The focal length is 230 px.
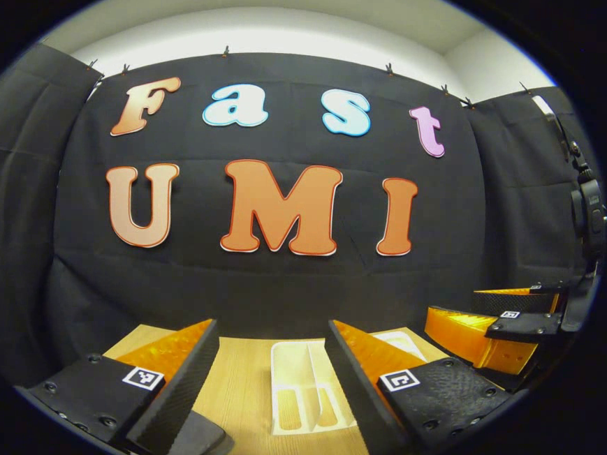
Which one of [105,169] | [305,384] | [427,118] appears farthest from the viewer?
[427,118]

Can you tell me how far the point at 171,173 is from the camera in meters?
0.640

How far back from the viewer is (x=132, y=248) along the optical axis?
0.637 metres

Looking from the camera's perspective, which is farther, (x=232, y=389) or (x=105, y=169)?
(x=105, y=169)

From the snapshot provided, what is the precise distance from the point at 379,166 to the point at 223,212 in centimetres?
58.8

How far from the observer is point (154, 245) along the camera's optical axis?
64.4cm

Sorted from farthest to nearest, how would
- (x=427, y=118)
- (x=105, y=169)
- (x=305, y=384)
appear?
1. (x=427, y=118)
2. (x=105, y=169)
3. (x=305, y=384)

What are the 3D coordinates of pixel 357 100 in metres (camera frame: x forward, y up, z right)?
(0.745, 0.575, 0.239)

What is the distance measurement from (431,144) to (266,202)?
0.795 m

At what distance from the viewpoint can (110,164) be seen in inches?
23.37

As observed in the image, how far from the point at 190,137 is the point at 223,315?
0.750 metres

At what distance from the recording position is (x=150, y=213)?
64.4 cm

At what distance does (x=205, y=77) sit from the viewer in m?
0.650

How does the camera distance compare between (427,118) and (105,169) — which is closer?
(105,169)

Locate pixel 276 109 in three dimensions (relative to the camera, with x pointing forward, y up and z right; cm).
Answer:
(69.7, 48.1, -8.2)

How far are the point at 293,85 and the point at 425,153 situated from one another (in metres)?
0.632

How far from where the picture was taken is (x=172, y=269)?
26.35 inches

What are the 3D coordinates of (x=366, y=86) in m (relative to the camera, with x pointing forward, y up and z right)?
(0.762, 0.691, 0.301)

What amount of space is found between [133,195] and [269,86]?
69.3cm

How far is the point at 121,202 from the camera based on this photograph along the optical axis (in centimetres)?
61.8

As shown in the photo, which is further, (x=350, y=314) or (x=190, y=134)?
(x=350, y=314)

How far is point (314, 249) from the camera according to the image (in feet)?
2.413

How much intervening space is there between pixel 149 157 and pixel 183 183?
19.6cm
